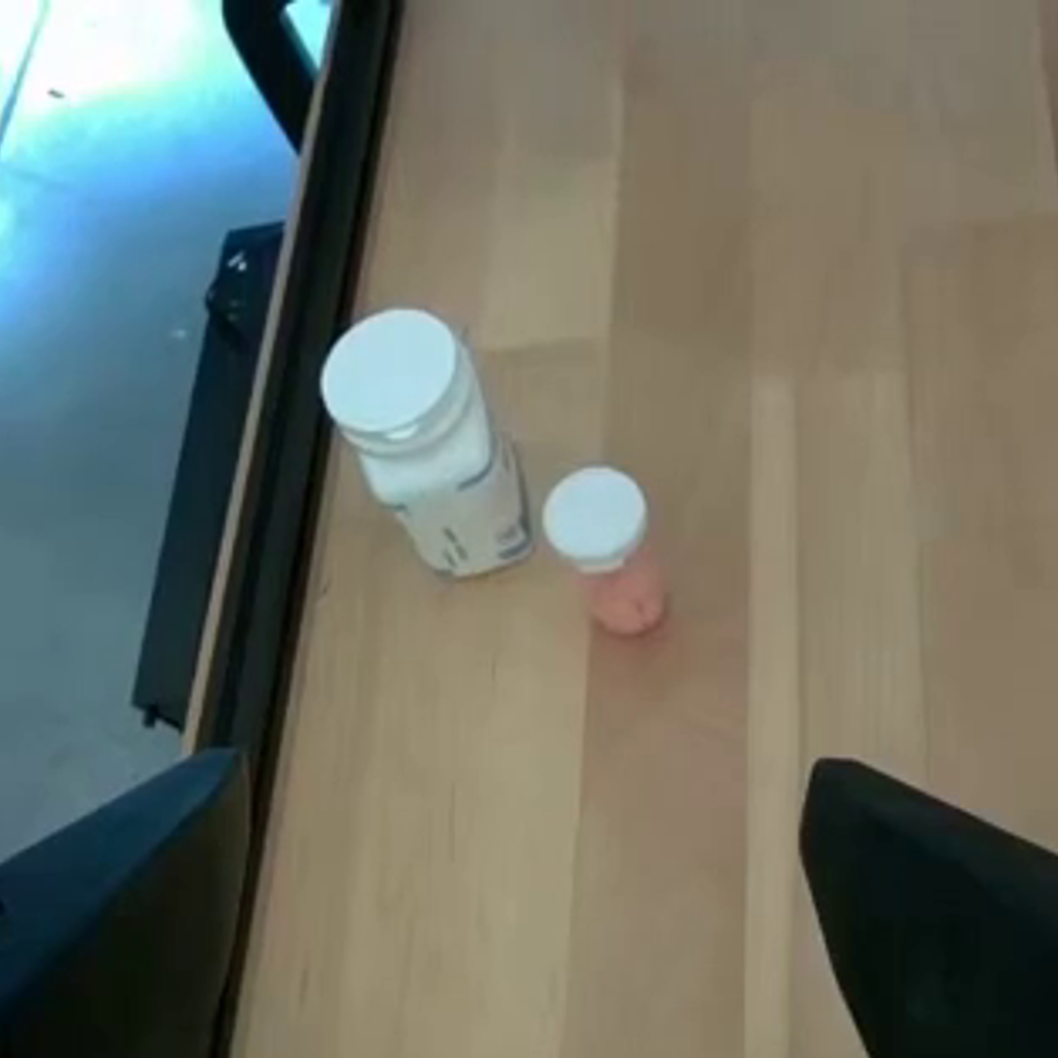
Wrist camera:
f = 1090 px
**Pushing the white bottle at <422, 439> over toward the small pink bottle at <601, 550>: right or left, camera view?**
right

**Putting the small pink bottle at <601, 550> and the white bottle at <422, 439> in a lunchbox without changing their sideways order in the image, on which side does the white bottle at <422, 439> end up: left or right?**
left

